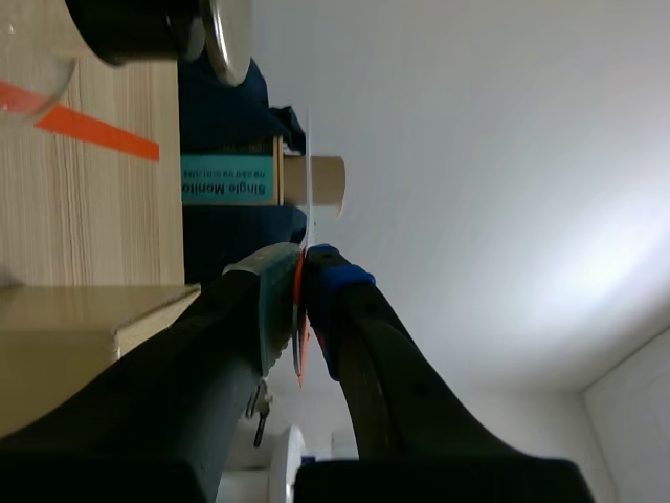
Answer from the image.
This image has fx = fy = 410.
Question: Is the point at (211, 274) at a shallower depth than the point at (401, 257)? Return a boolean.
Answer: True

Question: At what distance from the camera does the point at (395, 40) appear? Reply in plain English.
Answer: Along the camera's viewing axis, the point at (395, 40) is 86 centimetres out.

Question: What's the depth to the point at (541, 263)? Reply in plain English.
Answer: The photo places the point at (541, 263) at a depth of 146 centimetres.

Question: Let me know the depth of the point at (584, 388). Reply in plain English.
Answer: Looking through the camera, the point at (584, 388) is about 241 centimetres away.

Question: From where the camera sits, does the point at (434, 88) lie nearer than the point at (491, 387)? Return a boolean.
Answer: True

Question: What distance separates the point at (395, 40) from the point at (584, 388)? Reply in plain English.
Answer: The Euclidean distance from the point at (395, 40) to the point at (584, 388) measures 240 centimetres.

